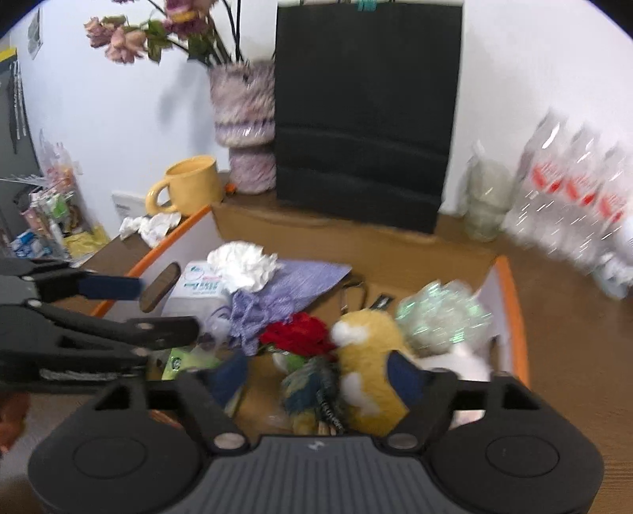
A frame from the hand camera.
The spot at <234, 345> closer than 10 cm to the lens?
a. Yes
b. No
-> b
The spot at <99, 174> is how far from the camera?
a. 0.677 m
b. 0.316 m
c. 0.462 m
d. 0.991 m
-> d
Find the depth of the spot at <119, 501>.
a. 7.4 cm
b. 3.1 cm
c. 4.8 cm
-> b
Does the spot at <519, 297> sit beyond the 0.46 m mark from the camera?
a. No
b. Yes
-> a
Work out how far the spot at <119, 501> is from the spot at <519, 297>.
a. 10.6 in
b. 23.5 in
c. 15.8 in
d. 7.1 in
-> c
